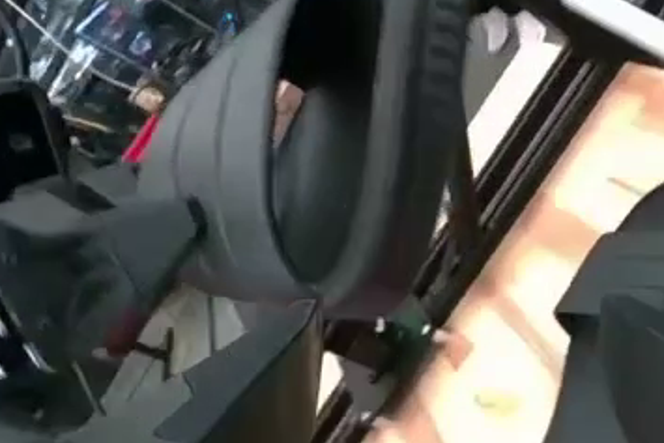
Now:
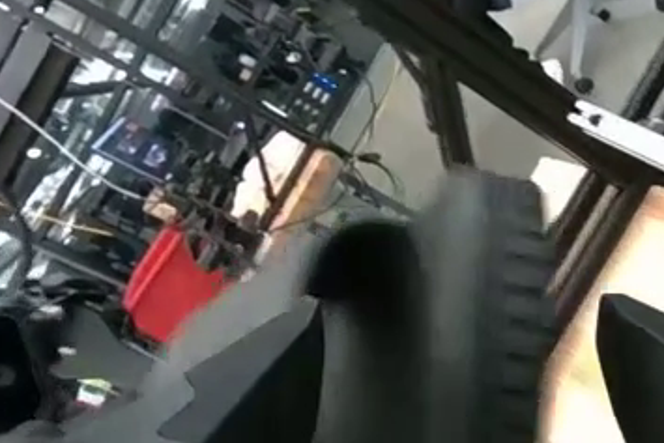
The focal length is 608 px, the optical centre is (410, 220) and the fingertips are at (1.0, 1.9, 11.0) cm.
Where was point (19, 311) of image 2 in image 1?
[36, 88]
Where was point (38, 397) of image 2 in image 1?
[52, 162]
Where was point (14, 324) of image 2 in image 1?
[31, 98]
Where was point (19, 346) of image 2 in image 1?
[37, 116]
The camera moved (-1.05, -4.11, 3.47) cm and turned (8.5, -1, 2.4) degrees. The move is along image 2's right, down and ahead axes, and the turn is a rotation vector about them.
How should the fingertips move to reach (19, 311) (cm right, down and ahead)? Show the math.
Same point in image 1: (36, 88)
Lens distortion: small
Corrected for the turn = (36, 88) rotated by (-8.5, 1, -2.4) degrees = (54, 196)
Shift in y = 196 - 311 = -115 px
Pixels from centre = 196 - 220 = -24 px
Depth = (focal length * move down - pixels from centre * move ahead) / shift = (608 * (-4.11) - (-24) * 3.47) / (-115) = (-2498.88 - (-83.28)) / (-115) = -2415.6 / (-115) = 21.0 cm
Right of the camera ~ -13.7 cm
Down from the camera ~ 3.2 cm
Offset = (right, down, depth) - fingertips = (-13.7, 3.2, 21.0) - (1.0, 1.9, 11.0) = (-14.7, 1.3, 10.0) cm
Between the fingers? no
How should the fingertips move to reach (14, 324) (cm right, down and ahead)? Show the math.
Same point in image 1: (31, 98)
Lens distortion: small
Corrected for the turn = (31, 98) rotated by (-8.5, 1, -2.4) degrees = (49, 206)
Shift in y = 206 - 324 = -118 px
Pixels from centre = 206 - 220 = -14 px
Depth = (focal length * move down - pixels from centre * move ahead) / shift = (608 * (-4.11) - (-14) * 3.47) / (-118) = (-2498.88 - (-48.58)) / (-118) = -2450.3 / (-118) = 20.8 cm
Right of the camera ~ -13.7 cm
Down from the camera ~ 3.6 cm
Offset = (right, down, depth) - fingertips = (-13.7, 3.6, 20.8) - (1.0, 1.9, 11.0) = (-14.7, 1.7, 9.8) cm
Between the fingers? no
